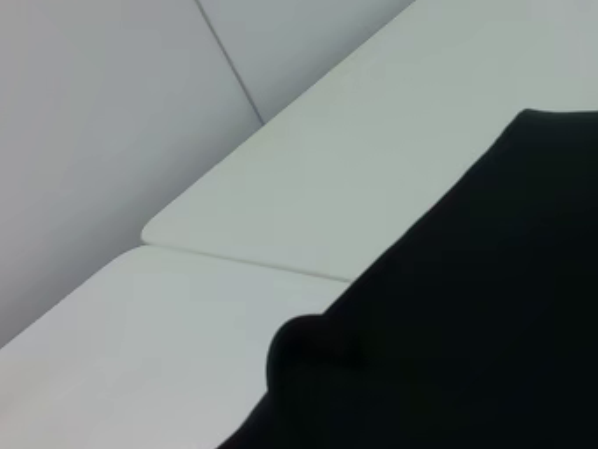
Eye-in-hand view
* **camera proximity the spot at column 332, row 78 vs the spot at column 88, row 391:** spot at column 88, row 391
* **estimated depth of the spot at column 542, row 276 (inches):** 22
* **depth reading for the spot at column 456, row 290 (inches):** 23
* **farther item, the spot at column 444, row 379 vs the spot at column 60, row 149:** spot at column 60, row 149
